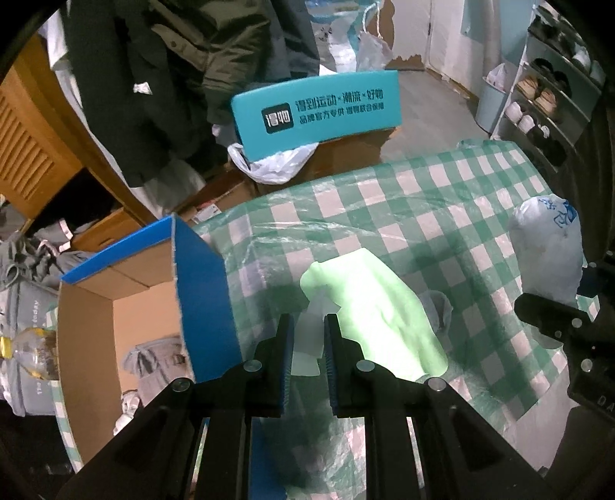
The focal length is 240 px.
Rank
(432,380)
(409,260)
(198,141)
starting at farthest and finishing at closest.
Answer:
(198,141), (409,260), (432,380)

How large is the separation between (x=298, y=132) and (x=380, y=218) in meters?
0.24

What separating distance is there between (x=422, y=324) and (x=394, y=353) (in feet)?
0.16

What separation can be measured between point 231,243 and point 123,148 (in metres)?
0.35

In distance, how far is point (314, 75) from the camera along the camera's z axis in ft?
1.12

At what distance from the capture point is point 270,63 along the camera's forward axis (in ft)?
1.05

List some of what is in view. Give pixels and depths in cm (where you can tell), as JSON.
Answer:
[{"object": "shoe rack", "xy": [549, 103]}, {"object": "light green soft sheet", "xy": [384, 307], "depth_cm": 24.1}, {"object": "wooden cabinet", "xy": [27, 153]}, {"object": "teal box", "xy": [318, 112], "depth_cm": 37.7}, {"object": "open blue cardboard box", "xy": [203, 300], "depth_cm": 18.9}]

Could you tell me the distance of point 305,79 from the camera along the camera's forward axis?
327 millimetres

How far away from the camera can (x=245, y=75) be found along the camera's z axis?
299 mm

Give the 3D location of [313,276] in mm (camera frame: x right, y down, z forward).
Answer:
(8, 19, 259)

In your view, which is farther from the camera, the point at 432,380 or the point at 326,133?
the point at 326,133

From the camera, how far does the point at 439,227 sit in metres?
0.28

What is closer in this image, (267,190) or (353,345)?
(353,345)

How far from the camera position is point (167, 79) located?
0.928 ft

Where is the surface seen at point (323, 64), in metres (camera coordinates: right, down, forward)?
(0.034, -0.384, 0.349)

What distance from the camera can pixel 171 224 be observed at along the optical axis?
185 millimetres

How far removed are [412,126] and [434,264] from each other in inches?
37.58

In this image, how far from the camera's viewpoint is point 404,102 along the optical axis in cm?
99.6
